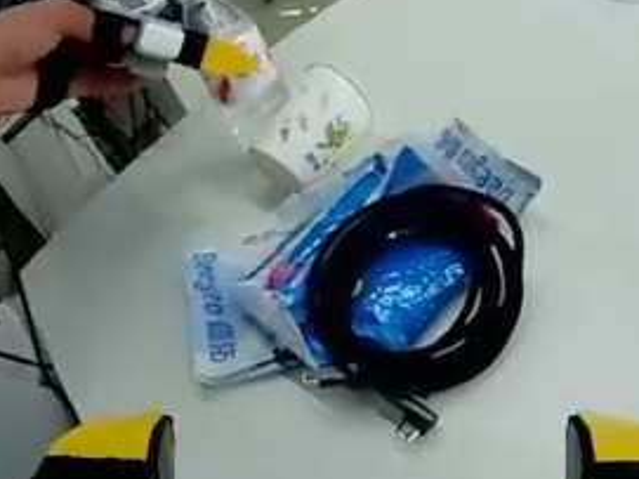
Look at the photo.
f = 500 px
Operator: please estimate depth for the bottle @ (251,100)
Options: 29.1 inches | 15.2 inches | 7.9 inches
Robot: 15.2 inches
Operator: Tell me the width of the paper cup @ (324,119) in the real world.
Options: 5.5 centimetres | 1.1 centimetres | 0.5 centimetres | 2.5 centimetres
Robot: 5.5 centimetres
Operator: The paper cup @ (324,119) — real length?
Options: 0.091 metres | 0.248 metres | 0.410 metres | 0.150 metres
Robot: 0.091 metres
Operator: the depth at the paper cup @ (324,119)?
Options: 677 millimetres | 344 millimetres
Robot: 344 millimetres
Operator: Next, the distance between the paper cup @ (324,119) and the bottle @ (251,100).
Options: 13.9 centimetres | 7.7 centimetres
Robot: 7.7 centimetres
